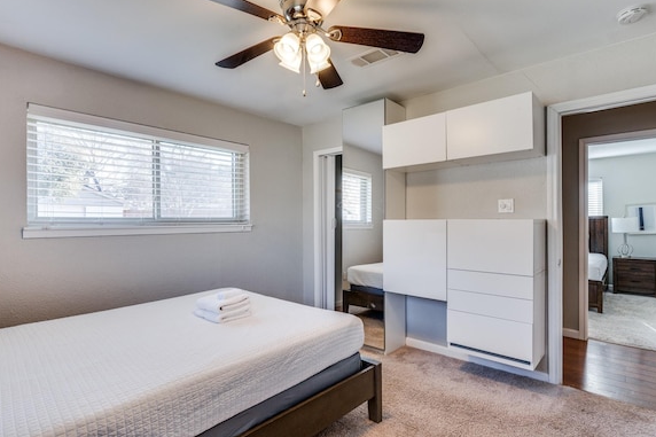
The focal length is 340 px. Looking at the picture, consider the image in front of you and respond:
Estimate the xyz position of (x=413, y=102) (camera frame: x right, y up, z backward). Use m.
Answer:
(0.84, 1.13, -3.27)

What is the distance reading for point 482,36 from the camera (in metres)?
2.15

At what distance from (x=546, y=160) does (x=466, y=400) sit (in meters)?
1.85

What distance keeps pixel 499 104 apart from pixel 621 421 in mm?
2160

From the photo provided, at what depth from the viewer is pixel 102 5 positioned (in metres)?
1.92

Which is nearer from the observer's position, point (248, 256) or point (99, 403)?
point (99, 403)

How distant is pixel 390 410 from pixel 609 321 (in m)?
3.49

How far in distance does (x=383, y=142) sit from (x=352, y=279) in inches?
55.4

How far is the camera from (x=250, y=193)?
3742 millimetres

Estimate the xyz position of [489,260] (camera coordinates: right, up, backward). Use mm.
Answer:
(1174, -309, -2404)

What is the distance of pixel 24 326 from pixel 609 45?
409cm

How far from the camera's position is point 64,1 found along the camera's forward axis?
6.20 ft

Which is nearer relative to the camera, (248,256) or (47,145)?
(47,145)

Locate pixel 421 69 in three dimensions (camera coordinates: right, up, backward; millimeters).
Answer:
(731, 1160, -2613)

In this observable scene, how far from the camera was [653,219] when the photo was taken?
17.6 feet

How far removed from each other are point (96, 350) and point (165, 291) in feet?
4.78

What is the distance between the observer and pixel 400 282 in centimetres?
294

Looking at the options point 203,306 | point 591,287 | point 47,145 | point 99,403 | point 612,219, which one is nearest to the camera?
point 99,403

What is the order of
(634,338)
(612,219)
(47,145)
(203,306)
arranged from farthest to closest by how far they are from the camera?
(612,219) > (634,338) > (47,145) > (203,306)

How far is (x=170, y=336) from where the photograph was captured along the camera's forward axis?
5.92 feet

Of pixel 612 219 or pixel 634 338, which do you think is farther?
pixel 612 219

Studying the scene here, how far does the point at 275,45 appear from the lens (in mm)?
1734

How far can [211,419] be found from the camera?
1346 millimetres
